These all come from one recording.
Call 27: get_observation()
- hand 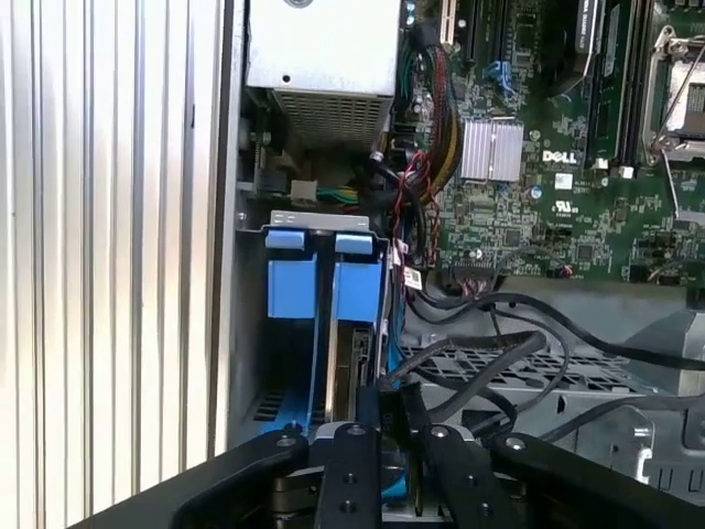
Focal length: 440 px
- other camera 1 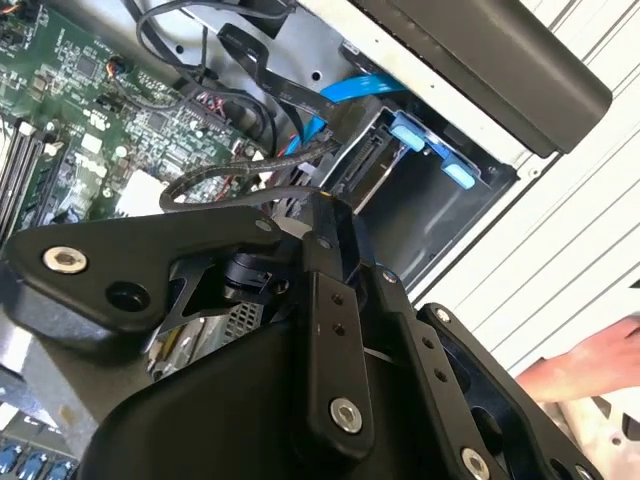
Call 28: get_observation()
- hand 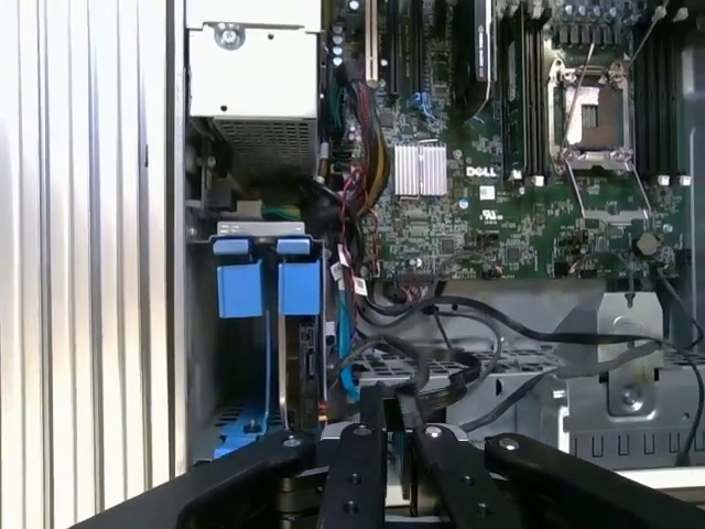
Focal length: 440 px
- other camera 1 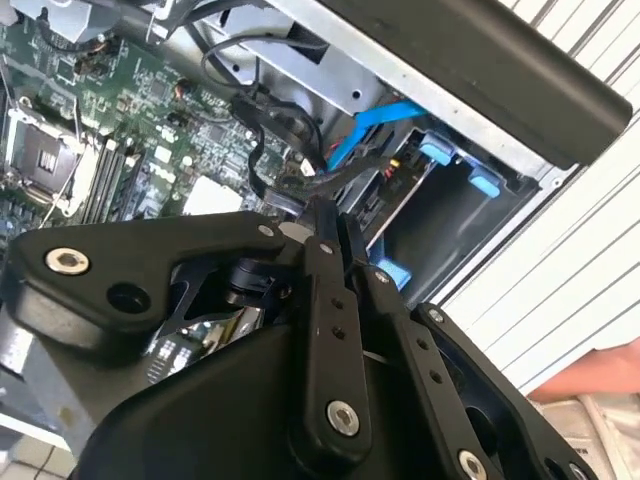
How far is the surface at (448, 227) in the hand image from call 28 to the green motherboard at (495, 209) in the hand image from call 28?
about 0.044 m
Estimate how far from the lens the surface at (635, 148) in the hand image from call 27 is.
about 0.320 m
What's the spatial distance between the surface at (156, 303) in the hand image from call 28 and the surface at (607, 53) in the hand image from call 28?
about 0.449 m
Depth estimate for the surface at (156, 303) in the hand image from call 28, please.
about 0.359 m
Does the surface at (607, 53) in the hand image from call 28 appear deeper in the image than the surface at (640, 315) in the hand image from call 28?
yes
